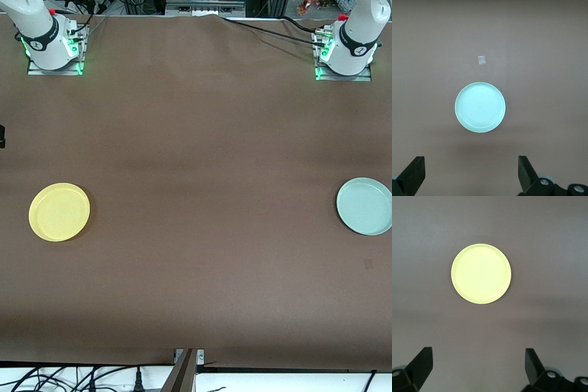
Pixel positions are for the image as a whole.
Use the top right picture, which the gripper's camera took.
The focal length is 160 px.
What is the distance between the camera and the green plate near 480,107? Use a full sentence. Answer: The green plate near 480,107 sits 0.577 meters from the camera.
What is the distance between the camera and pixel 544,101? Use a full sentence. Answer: Pixel 544,101 sits 0.586 meters from the camera.
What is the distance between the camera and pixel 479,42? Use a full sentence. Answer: Pixel 479,42 sits 0.562 meters from the camera.
